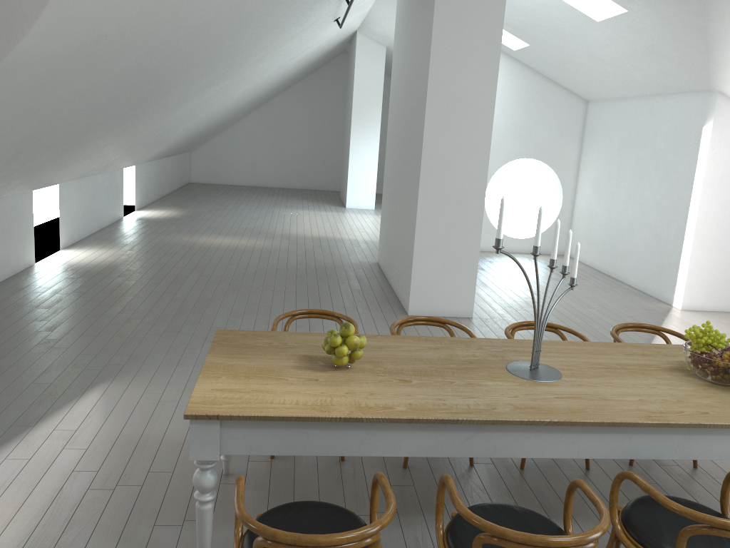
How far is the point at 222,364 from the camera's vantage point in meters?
2.88

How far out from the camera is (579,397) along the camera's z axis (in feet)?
9.16

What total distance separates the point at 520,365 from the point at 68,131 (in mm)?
4694

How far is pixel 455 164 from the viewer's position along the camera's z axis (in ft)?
21.1

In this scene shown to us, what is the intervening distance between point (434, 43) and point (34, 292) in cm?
481

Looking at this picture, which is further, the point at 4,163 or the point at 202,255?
the point at 202,255

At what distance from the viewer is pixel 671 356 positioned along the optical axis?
3445mm

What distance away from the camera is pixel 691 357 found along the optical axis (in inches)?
120

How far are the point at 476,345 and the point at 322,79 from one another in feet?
53.9

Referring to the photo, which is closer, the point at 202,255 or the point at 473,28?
the point at 473,28

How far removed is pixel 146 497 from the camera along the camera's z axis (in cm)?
319

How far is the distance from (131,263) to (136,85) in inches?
121

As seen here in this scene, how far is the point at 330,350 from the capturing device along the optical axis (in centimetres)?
288

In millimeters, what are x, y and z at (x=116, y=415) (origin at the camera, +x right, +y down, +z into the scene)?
(-1584, 1023, 4029)

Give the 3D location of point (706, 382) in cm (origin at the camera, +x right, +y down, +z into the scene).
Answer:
(167, 62, 309)

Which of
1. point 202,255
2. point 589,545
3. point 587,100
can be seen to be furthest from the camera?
point 587,100

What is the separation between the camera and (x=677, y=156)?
7962mm

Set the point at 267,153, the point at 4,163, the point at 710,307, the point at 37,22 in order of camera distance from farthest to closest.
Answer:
1. the point at 267,153
2. the point at 710,307
3. the point at 4,163
4. the point at 37,22

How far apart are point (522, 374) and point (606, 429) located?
0.48 metres

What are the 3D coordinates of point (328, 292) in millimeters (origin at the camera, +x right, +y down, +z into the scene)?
(-421, 443, 7389)

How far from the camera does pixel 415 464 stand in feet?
12.1

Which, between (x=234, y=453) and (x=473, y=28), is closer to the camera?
(x=234, y=453)

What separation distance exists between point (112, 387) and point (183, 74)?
356 cm
